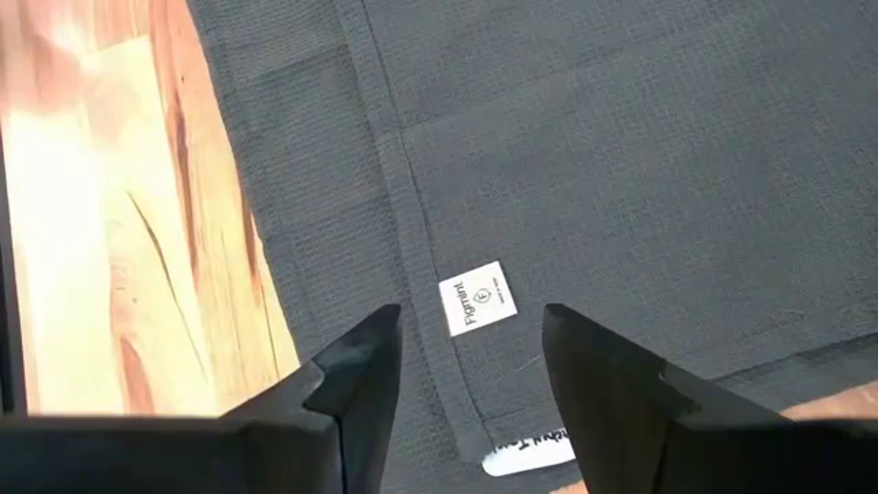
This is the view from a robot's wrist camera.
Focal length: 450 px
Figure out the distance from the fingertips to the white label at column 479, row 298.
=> roughly 3.8 inches
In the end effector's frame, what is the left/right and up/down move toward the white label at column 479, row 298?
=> right: 0.3 inches, then down: 1.5 inches
